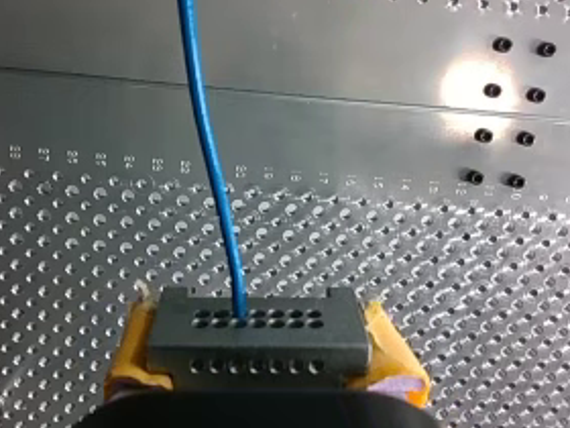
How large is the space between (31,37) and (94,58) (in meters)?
0.043

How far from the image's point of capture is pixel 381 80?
42.9cm

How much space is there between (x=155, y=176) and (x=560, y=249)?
30.4cm

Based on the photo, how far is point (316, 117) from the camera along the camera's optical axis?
432 millimetres

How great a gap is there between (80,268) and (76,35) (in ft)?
0.544

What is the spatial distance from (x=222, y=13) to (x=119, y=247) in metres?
0.182

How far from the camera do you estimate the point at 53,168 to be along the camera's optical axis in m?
0.429

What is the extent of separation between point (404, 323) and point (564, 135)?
176mm

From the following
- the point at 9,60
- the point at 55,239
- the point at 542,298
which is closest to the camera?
the point at 9,60

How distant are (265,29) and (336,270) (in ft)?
0.591

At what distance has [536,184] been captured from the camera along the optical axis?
456mm

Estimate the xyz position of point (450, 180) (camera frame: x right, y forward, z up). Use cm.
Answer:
(11.9, 45.1, 2.4)

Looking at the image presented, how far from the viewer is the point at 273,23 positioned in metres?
0.413

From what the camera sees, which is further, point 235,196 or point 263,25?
point 235,196

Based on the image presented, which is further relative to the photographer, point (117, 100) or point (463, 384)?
point (463, 384)

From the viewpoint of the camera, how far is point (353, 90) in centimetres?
42.9

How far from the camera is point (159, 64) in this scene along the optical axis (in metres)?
0.415

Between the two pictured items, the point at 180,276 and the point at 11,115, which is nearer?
the point at 11,115

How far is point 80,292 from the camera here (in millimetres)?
456

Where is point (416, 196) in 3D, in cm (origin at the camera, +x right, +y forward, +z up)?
(9.5, 45.3, 1.2)

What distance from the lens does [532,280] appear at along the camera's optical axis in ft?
1.564

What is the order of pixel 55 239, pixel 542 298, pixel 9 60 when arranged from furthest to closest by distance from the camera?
1. pixel 542 298
2. pixel 55 239
3. pixel 9 60

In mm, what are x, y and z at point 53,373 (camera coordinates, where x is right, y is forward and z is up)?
(-183, 473, -127)
